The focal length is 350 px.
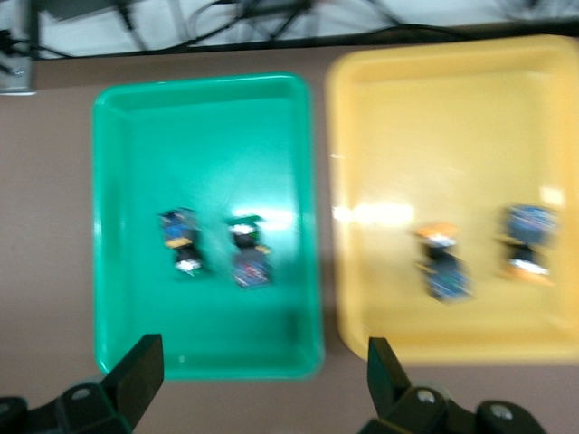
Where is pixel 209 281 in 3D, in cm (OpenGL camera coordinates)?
(-9.5, -7.3, -40.5)

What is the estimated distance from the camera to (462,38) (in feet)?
1.307

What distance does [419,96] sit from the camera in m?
0.397

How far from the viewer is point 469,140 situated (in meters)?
0.390

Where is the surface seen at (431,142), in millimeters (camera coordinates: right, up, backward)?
(158, 86, -393)

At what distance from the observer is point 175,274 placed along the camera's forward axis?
16.09 inches

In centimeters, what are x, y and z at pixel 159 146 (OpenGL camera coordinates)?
(-15.8, 8.7, -41.9)

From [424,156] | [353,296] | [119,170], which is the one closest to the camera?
[353,296]

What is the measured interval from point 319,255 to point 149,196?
21.3cm

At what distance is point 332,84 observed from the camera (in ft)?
1.238

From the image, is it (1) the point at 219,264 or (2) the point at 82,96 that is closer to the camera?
(1) the point at 219,264

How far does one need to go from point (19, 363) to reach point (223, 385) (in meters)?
0.252

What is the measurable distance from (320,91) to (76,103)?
303 mm

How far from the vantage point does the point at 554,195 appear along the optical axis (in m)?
0.379

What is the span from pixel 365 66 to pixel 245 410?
406 mm

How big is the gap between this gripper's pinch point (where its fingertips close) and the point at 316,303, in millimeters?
216

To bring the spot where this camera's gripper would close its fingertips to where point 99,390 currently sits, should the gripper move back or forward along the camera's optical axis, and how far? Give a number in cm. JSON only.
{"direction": "back", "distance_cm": 5.5}

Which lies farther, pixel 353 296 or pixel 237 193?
pixel 237 193

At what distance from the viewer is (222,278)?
40.4 cm

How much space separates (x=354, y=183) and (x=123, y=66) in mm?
317

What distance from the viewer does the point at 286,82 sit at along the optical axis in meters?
0.387

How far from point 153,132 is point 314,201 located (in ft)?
0.700

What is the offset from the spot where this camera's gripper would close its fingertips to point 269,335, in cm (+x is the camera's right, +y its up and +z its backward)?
(-1.5, -7.3, -23.2)

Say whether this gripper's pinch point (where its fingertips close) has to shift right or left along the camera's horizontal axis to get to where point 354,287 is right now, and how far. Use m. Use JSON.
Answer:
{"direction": "right", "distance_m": 0.077}

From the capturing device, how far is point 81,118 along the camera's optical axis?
0.430m

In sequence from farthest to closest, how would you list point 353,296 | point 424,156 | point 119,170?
1. point 119,170
2. point 424,156
3. point 353,296

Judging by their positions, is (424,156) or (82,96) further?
(82,96)
